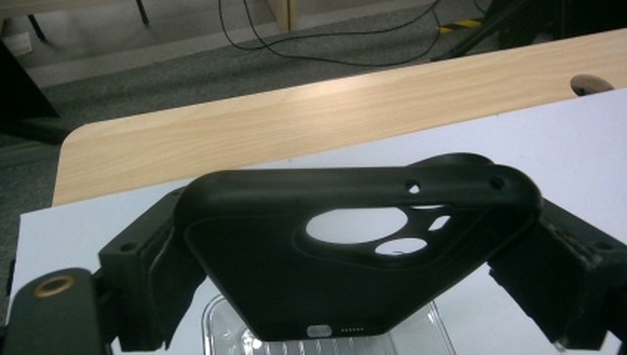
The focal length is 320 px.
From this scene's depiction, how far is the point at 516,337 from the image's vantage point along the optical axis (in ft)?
0.67

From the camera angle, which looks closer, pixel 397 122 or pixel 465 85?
pixel 397 122

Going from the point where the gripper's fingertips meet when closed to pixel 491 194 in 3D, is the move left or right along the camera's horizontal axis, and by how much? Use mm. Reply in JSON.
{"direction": "right", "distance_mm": 24}

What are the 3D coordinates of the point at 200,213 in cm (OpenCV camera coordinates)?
(-2.2, 0.7, 6.4)

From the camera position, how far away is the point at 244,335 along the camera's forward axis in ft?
0.65

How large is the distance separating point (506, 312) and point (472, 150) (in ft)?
0.43

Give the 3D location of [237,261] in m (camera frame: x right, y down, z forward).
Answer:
(-0.019, 0.021, 0.081)

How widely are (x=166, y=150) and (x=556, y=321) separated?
11.80 inches

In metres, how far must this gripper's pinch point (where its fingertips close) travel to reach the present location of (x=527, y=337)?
0.18

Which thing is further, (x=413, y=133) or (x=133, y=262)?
(x=413, y=133)

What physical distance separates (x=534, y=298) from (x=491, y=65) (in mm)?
372

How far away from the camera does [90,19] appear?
1.46 metres

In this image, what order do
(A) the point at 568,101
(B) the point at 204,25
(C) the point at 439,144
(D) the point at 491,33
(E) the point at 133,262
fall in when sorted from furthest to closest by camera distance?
(B) the point at 204,25
(D) the point at 491,33
(A) the point at 568,101
(C) the point at 439,144
(E) the point at 133,262

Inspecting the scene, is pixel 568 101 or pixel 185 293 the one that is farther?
pixel 568 101

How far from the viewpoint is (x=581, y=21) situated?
1.17 metres

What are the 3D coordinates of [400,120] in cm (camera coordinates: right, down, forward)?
(8.9, -5.7, 32.3)

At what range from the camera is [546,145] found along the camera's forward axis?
0.934 ft

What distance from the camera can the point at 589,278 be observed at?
6.1 cm

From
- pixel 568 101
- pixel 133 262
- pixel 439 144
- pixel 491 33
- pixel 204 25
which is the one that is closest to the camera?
pixel 133 262

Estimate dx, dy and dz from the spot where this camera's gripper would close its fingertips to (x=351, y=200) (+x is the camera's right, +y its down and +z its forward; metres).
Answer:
(-0.003, -0.002, -0.051)

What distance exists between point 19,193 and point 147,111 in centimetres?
47.3

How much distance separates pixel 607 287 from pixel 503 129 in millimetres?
267

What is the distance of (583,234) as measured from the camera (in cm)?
6.7

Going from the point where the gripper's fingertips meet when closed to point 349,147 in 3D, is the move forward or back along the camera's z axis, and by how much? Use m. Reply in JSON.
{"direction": "forward", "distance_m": 0.163}

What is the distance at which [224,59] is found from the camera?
137.4cm

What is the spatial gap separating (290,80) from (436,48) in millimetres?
718

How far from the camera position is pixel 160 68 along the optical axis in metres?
1.33
